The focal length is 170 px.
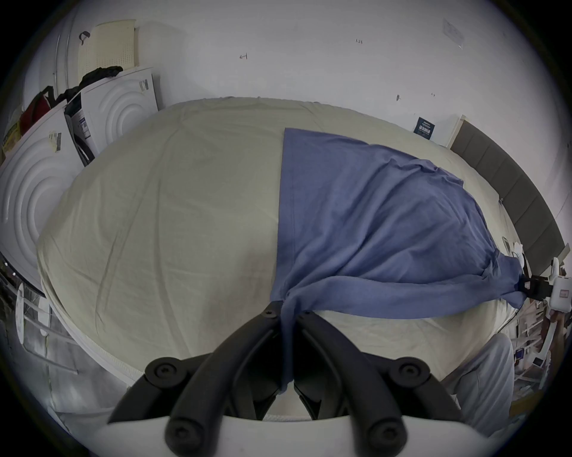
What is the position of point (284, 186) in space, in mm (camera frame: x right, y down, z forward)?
(-3, -67, 261)

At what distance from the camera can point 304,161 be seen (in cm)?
31.2

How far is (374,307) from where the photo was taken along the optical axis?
0.453 feet

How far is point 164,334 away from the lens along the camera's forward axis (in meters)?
0.12

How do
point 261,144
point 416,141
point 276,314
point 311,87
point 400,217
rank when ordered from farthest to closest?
point 311,87, point 416,141, point 261,144, point 400,217, point 276,314

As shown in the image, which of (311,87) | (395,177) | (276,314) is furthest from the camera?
(311,87)

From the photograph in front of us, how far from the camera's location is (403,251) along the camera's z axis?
17.8cm

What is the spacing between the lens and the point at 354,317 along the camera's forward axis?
0.15m

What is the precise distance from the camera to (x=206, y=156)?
30.4 centimetres

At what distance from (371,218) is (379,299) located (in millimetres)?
119

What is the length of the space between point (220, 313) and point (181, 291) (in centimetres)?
5.1

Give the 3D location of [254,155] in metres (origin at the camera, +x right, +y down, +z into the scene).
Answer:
(-0.062, -0.146, 0.311)

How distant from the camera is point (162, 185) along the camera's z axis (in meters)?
0.25

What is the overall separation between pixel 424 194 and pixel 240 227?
0.37 meters

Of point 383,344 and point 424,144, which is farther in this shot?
point 424,144

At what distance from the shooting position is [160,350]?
0.11m

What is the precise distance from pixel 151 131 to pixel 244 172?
19.95 inches

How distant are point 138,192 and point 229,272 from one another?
0.25 meters

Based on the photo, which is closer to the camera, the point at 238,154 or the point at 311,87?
the point at 238,154

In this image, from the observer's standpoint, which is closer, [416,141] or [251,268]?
[251,268]

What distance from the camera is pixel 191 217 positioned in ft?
0.69

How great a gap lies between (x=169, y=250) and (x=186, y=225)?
0.04 meters

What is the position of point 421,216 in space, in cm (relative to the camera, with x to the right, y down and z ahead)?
(23.3, -2.2, 23.0)
